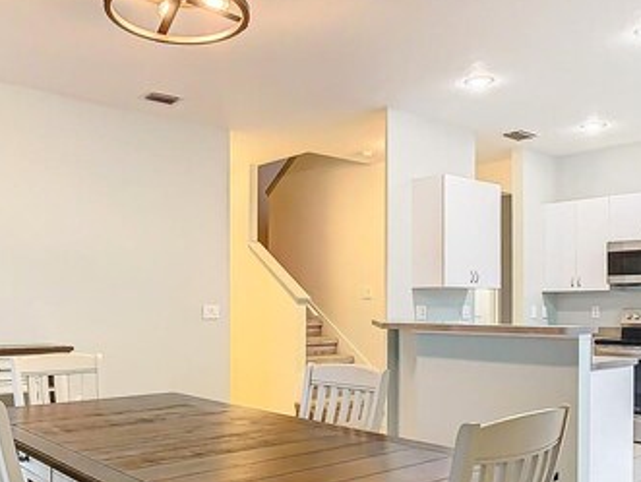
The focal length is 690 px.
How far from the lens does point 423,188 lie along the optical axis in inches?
218

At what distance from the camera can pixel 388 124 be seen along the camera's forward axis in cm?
545

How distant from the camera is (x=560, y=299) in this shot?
7233mm

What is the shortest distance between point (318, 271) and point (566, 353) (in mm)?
4760

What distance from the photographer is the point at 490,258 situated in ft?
19.3

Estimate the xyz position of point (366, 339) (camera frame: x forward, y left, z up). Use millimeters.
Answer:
(7252, -479, -1051)

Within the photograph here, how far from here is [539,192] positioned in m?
7.24

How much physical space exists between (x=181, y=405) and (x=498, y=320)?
17.4 ft

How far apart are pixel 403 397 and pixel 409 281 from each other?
1.54m

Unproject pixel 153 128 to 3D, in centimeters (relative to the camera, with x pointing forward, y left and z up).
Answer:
(547, 132, 87)

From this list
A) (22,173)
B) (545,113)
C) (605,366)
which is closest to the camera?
(605,366)

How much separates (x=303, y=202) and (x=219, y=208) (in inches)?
104

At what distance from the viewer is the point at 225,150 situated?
593 centimetres

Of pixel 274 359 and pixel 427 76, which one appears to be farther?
pixel 274 359

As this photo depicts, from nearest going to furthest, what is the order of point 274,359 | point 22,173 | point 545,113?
point 22,173
point 545,113
point 274,359

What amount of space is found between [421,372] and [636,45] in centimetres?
222

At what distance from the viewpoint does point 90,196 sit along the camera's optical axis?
5046 millimetres

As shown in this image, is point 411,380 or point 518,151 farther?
point 518,151

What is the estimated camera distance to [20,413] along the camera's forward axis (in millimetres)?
2481

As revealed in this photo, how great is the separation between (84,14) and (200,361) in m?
2.89

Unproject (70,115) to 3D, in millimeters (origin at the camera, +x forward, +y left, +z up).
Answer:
(4991, 1812, 901)

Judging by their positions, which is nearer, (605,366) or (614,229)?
(605,366)

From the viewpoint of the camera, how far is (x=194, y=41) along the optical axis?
2.84 m
